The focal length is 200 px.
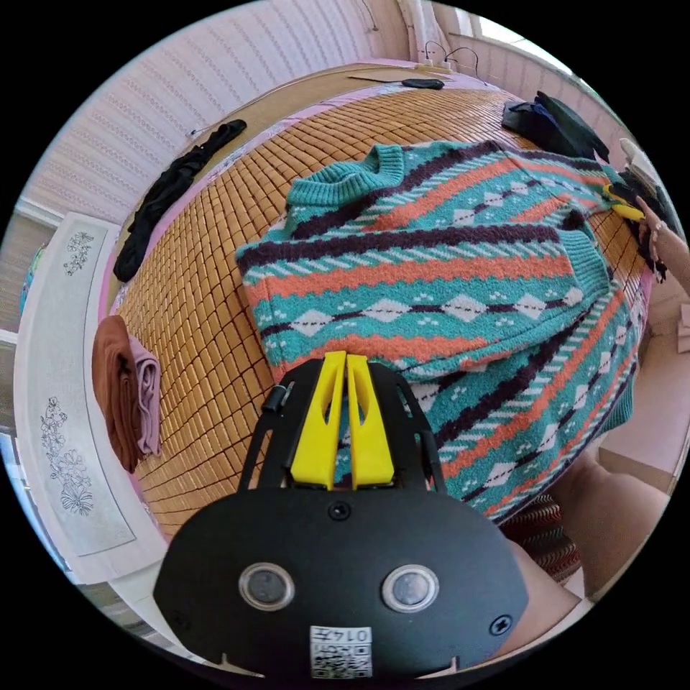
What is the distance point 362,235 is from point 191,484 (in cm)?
53.3

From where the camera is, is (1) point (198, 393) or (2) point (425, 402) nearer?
(2) point (425, 402)

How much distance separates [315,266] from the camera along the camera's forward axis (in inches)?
9.02

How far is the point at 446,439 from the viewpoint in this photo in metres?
0.188

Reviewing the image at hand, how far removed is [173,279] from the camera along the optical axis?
342 mm

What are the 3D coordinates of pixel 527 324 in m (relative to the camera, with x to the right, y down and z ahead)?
(0.195, -0.029, 0.167)

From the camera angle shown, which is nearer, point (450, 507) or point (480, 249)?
point (450, 507)

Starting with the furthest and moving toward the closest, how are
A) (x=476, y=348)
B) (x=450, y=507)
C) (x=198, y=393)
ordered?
(x=198, y=393), (x=476, y=348), (x=450, y=507)

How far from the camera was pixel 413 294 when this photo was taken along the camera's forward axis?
0.203 m

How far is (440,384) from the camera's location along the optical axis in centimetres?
19.7

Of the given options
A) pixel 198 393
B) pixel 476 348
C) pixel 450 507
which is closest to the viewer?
pixel 450 507

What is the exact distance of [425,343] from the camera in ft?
0.626

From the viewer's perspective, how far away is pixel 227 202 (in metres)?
0.332

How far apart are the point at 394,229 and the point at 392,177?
0.104 meters

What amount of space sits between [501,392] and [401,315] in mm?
140

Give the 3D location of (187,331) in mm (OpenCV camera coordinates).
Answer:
(-301, -37, 304)

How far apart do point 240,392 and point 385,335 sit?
214 millimetres

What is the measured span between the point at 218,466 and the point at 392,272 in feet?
1.258

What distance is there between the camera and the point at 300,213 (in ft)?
0.777

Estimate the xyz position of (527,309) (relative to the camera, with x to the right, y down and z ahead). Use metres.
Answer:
(0.200, -0.047, 0.169)

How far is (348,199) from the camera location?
228 mm

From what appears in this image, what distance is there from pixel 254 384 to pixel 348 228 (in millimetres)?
246

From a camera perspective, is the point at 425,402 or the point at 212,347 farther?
the point at 212,347
